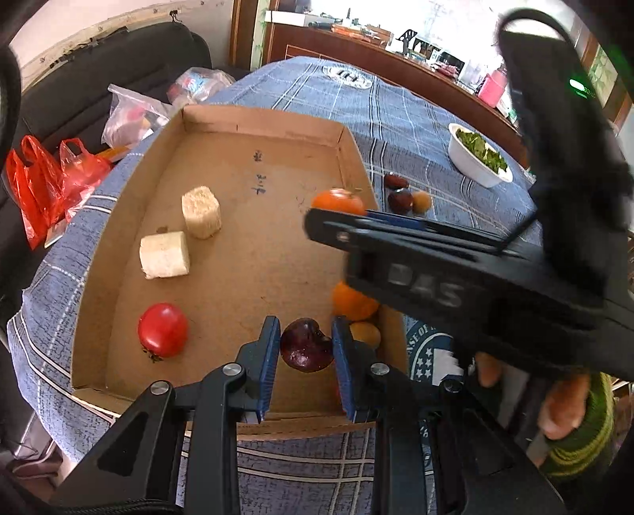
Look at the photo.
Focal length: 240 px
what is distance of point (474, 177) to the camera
~31.6 cm
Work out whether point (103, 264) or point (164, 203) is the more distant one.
point (164, 203)
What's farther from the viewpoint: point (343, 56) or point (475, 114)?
point (343, 56)
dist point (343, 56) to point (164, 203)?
~90.8 cm
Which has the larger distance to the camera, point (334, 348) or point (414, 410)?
point (334, 348)
